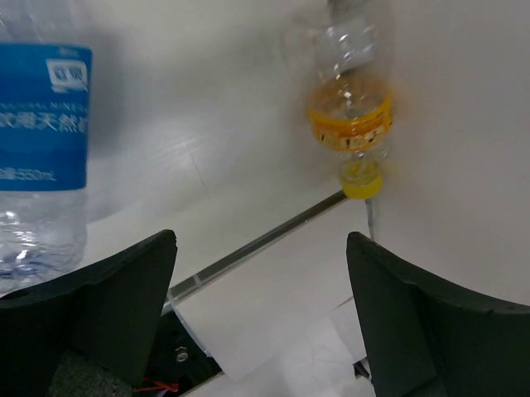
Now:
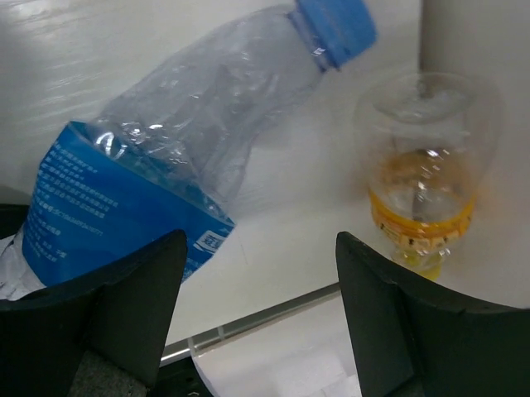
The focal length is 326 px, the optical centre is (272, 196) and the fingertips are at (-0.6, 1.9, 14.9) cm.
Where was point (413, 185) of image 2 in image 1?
[341, 95]
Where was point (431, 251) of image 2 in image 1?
[366, 150]
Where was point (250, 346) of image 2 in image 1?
[228, 291]
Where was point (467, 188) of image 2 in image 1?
[383, 87]
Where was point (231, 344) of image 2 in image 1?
[208, 289]
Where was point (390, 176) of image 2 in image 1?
[322, 94]
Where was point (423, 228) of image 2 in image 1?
[355, 125]
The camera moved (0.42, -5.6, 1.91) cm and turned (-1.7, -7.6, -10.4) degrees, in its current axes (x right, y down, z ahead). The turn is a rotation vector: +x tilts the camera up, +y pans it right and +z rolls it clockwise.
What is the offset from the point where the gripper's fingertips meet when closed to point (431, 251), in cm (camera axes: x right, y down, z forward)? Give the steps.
Match in image 1: (366, 150)
Lens distortion: small
Corrected for the turn = (366, 150) rotated by (1.7, 7.6, 10.4) degrees = (423, 160)
Disparity in y = 160 − 251 = -91 px
Pixels from centre = 160 − 196 = -36 px
Depth = (focal length × move down − pixels from centre × move ahead) ÷ disparity = (326 × (-5.6) − (-36) × 1.91) ÷ (-91) = (-1825.6 − (-68.76)) ÷ (-91) = -1756.84 ÷ (-91) = 19.3 cm
Right of the camera = (x − centre x) × depth ÷ focal length = (431 − 272) × 19.3 ÷ 326 = 9.4 cm
Down from the camera = (y − centre y) × depth ÷ focal length = (251 − 196) × 19.3 ÷ 326 = 3.3 cm
Offset = (right, down, depth) − fingertips = (9.4, 3.3, 19.3) − (-0.6, 1.9, 14.9) = (10.0, 1.4, 4.4) cm
Would closing now pinch that exact spot? no
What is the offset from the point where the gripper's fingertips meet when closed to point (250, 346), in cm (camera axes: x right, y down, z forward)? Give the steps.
Match in image 1: (228, 291)
Lens distortion: small
Corrected for the turn = (228, 291) rotated by (1.7, 7.6, 10.4) degrees = (256, 274)
Disparity in y = 274 − 346 = -72 px
Pixels from centre = 274 − 196 = 78 px
Depth = (focal length × move down − pixels from centre × move ahead) ÷ disparity = (326 × (-5.6) − 78 × 1.91) ÷ (-72) = (-1825.6 − 148.98) ÷ (-72) = -1974.58 ÷ (-72) = 27.4 cm
Right of the camera ≈ -1.9 cm
Down from the camera ≈ 12.8 cm
Offset = (right, down, depth) − fingertips = (-1.9, 12.8, 27.4) − (-0.6, 1.9, 14.9) = (-1.3, 10.9, 12.5) cm
Would closing now pinch that exact spot? no
